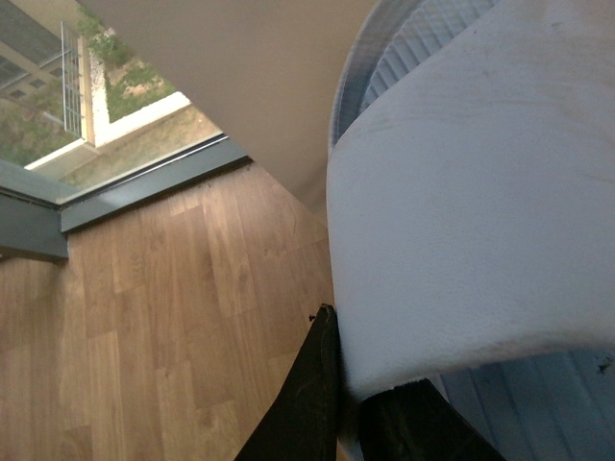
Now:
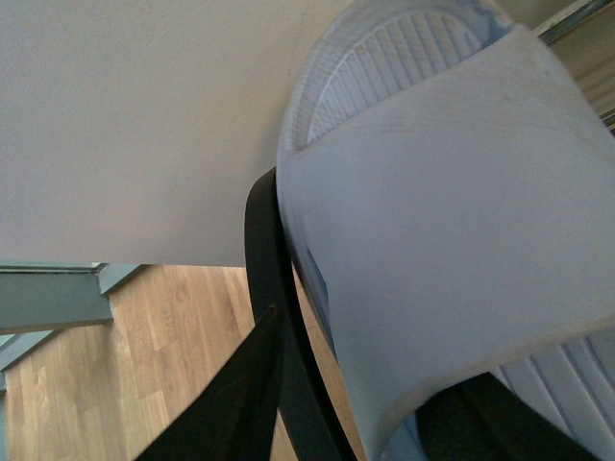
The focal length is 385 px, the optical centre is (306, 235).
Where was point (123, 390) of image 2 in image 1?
[67, 329]
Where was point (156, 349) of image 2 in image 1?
[116, 291]
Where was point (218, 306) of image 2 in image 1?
[196, 258]
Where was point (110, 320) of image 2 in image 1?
[64, 259]
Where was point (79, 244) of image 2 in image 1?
[252, 139]
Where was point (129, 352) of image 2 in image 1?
[82, 293]
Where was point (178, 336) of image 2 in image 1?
[145, 282]
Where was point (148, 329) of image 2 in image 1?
[110, 273]
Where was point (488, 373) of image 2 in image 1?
on the gripper
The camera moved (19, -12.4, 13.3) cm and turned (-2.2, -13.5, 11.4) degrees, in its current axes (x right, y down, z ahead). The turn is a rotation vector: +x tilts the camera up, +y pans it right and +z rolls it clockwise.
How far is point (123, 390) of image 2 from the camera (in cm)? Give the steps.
In image 1: (67, 329)
Lens distortion: small
With the camera's turn undone = (67, 329) rotated by (2.2, 13.5, -11.4) degrees = (198, 337)
Shift in x = 198 - 123 = 75 px
Pixels from centre = 198 - 306 = -108 px
Depth = (focal length * move right - pixels from centre * move ahead) / shift = (385 * 19 - (-108) * 13.3) / 75 = (7315 - (-1436.4)) / 75 = 8751.4 / 75 = 116.7 cm
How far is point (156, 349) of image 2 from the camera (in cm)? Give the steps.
In image 1: (116, 291)
Lens distortion: small
With the camera's turn undone = (116, 291) rotated by (2.2, 13.5, -11.4) degrees = (231, 297)
Shift in x = 231 - 156 = 75 px
Pixels from centre = 231 - 306 = -75 px
Depth = (focal length * move right - pixels from centre * move ahead) / shift = (385 * 19 - (-75) * 13.3) / 75 = (7315 - (-997.5)) / 75 = 8312.5 / 75 = 110.8 cm
